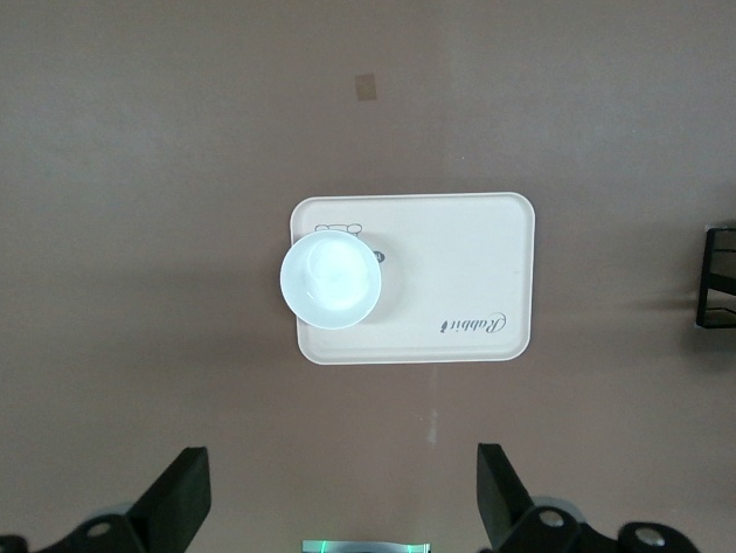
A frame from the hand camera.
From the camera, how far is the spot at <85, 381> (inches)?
~24.7 in

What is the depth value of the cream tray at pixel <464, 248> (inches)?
~22.8 in

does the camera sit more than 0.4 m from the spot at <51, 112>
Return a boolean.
True

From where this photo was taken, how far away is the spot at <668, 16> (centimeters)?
~52.2 cm

